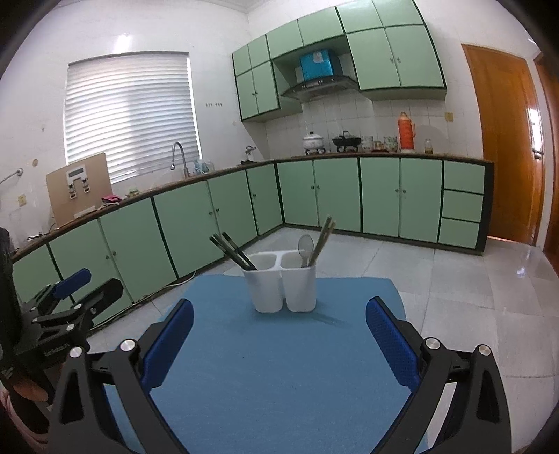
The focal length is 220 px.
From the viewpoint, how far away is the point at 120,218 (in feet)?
3.740

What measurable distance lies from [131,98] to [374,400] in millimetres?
2452

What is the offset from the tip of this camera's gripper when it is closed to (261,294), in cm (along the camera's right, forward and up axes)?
(-3.9, 31.2, -8.2)

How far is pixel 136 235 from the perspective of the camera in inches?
49.05

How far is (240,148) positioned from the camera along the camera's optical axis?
245.0 cm

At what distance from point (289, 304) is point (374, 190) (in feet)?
5.026

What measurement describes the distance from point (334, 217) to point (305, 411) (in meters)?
1.909

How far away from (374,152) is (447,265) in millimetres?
1074

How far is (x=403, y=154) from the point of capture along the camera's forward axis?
1373 mm

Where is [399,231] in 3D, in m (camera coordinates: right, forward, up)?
(1.025, 1.635, 0.058)

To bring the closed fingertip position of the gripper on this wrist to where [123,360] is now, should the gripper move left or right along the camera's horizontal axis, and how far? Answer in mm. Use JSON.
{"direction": "left", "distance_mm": 63}

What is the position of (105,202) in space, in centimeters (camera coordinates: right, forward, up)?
(-120.2, 110.1, 24.6)

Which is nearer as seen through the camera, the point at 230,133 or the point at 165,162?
the point at 165,162

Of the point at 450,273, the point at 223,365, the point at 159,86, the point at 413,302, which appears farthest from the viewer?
the point at 159,86

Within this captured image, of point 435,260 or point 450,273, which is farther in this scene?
point 435,260

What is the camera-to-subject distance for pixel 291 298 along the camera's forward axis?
44.0cm

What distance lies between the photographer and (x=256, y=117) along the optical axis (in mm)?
2316

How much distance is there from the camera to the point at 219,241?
0.385 metres

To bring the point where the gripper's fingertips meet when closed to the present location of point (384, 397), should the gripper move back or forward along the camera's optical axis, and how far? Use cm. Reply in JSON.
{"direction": "forward", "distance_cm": 9.7}

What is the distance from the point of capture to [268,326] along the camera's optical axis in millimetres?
427

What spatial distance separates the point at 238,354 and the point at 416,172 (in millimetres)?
1672

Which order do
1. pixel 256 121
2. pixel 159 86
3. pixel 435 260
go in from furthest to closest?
1. pixel 256 121
2. pixel 159 86
3. pixel 435 260

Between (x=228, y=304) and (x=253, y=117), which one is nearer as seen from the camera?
(x=228, y=304)

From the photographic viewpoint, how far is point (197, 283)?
24.60 inches

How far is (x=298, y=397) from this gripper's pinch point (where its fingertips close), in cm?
24.9

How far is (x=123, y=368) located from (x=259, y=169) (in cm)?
214.5

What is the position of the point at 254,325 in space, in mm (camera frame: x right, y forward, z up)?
(-55, 434, -188)
